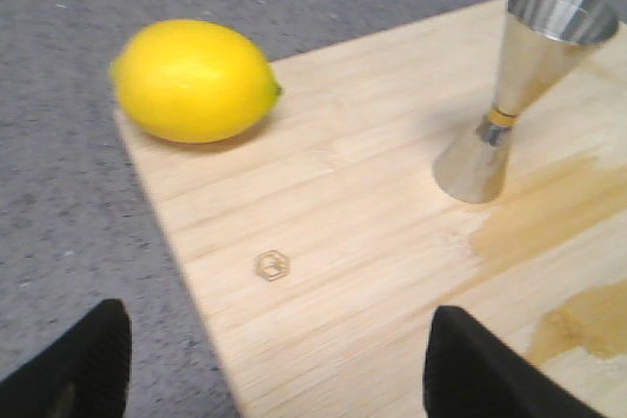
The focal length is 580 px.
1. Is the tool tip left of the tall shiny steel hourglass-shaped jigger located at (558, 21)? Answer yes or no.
Yes
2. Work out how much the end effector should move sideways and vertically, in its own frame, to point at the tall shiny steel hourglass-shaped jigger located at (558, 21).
Right by 12.5 centimetres, up by 4.5 centimetres
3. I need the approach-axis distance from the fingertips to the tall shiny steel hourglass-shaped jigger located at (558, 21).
17.0 centimetres
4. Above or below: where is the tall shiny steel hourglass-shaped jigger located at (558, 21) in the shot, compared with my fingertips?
Above
